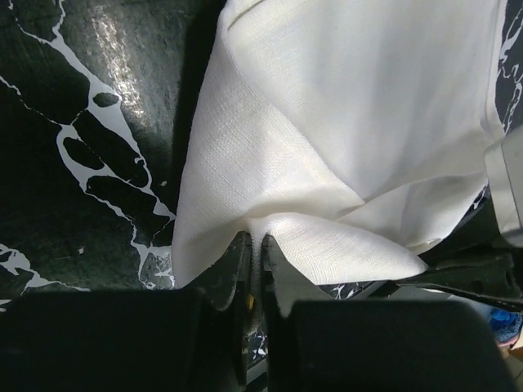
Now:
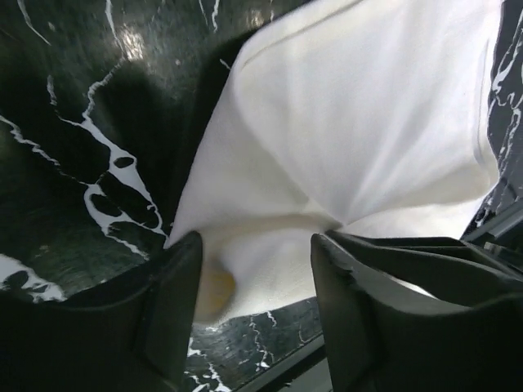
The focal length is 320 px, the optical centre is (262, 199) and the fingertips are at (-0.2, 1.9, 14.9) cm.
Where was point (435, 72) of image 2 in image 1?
[443, 30]
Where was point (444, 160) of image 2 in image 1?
[451, 128]
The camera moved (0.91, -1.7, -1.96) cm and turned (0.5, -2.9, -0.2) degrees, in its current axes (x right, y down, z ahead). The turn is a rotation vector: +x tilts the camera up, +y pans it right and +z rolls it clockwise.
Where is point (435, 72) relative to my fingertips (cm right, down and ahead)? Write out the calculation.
Same point in image 1: (443, 30)
Lens distortion: small
Without the rotation = (443, 30) rotated by (-0.5, 2.9, 0.2) degrees = (465, 29)
Disparity in y = 29 - 72 = -43 px
Pixels from centre = 29 - 199 = -170 px
Depth = (focal length * move down - pixels from centre * move ahead) / disparity = (320 * (-1.7) - (-170) * (-1.96)) / (-43) = (-544 - 333.2) / (-43) = -877.2 / (-43) = 20.4 cm
Right of the camera ~ 11.2 cm
Down from the camera ~ -8.2 cm
From the fingertips = (right, down, depth) - fingertips = (11.2, -8.2, 20.4) - (-0.2, 1.9, 14.9) = (11.4, -10.1, 5.5) cm
Between the fingers? no
